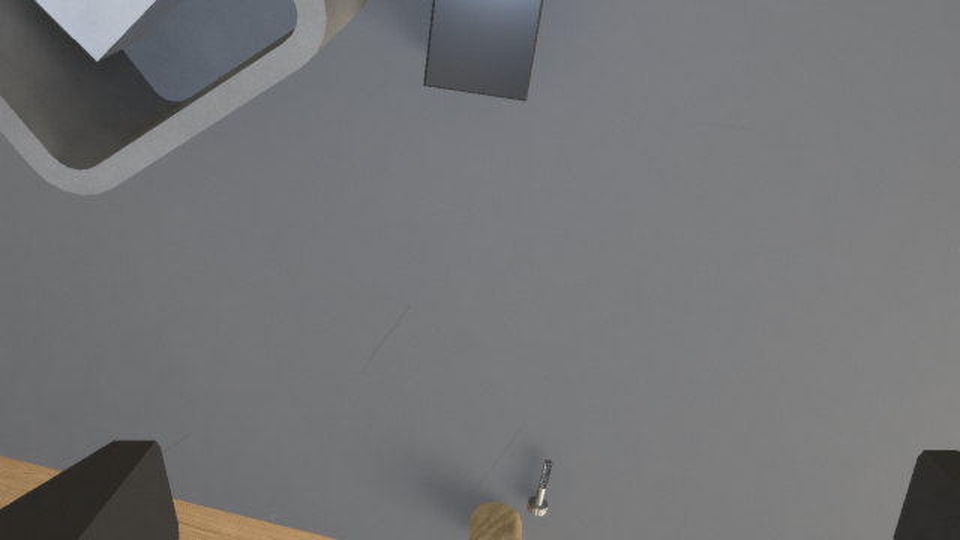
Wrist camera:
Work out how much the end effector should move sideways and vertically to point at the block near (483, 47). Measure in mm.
11 millimetres left and 12 millimetres up
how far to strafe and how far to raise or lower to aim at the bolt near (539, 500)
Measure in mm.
16 millimetres right and 209 millimetres down
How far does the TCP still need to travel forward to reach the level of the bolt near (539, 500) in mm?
approximately 222 millimetres
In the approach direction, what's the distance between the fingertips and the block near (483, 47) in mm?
approximately 195 millimetres
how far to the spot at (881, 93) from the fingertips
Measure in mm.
approximately 270 millimetres
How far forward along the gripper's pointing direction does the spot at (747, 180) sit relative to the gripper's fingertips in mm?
approximately 232 millimetres
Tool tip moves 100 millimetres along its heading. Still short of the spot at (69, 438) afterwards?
yes
